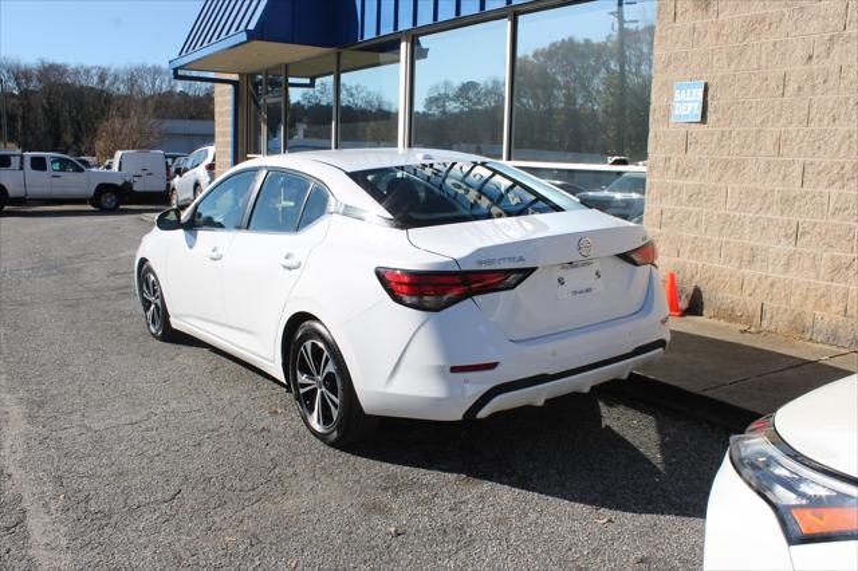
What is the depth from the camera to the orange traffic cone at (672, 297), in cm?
699.2
